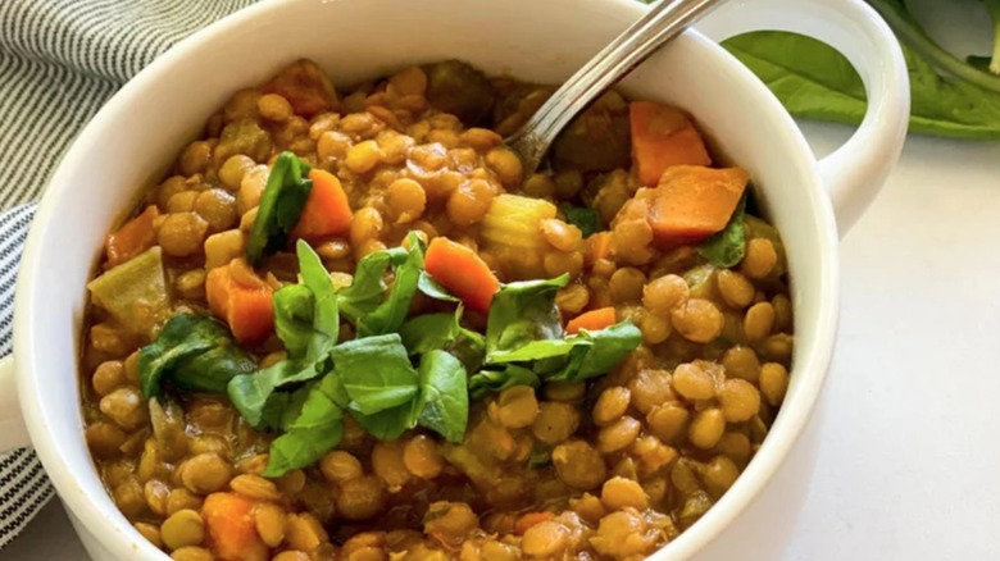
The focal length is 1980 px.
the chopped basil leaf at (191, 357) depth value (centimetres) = 28
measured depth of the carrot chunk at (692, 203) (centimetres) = 30
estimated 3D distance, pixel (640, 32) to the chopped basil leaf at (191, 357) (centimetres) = 8
